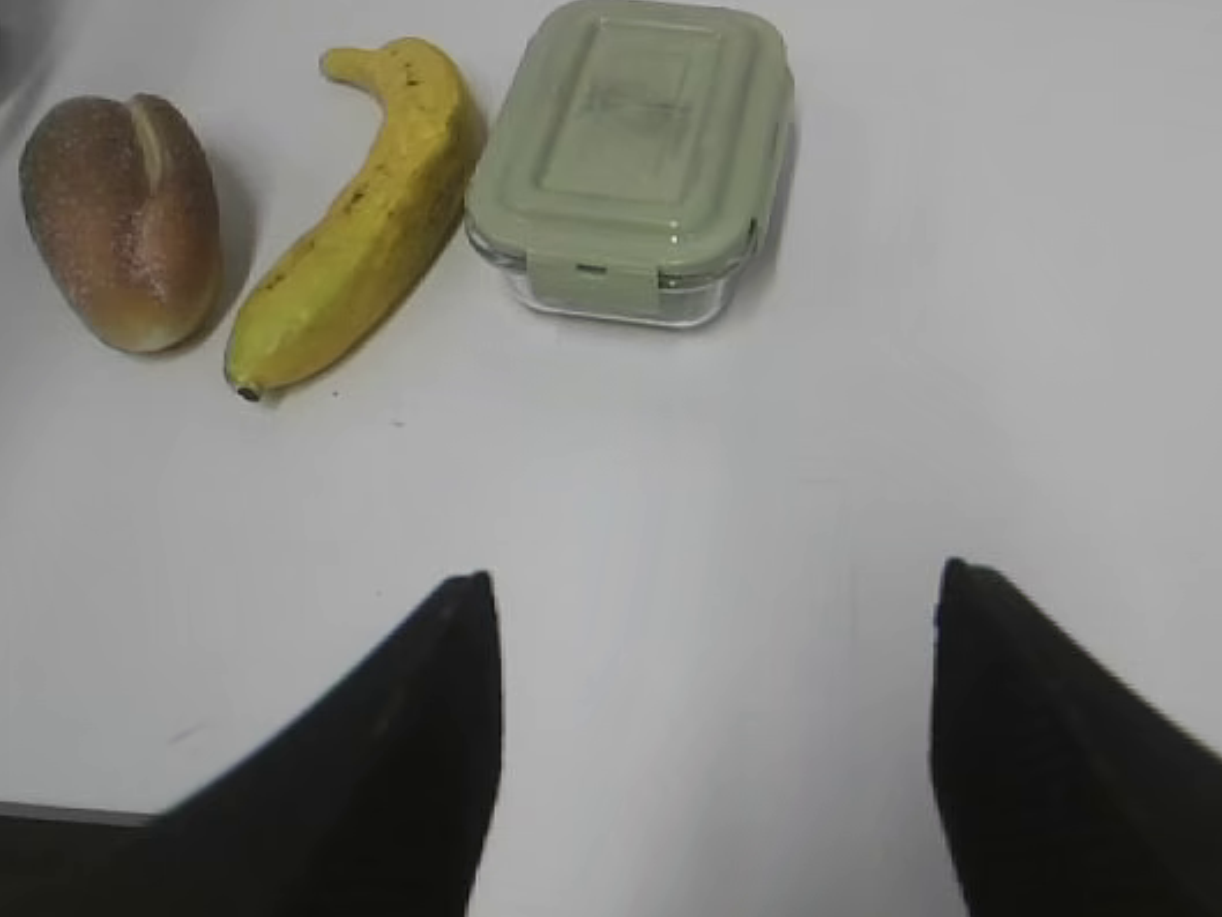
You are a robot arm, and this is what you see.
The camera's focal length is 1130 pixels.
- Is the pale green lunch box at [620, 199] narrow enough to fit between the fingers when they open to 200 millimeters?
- Yes
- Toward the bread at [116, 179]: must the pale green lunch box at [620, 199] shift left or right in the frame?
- Left
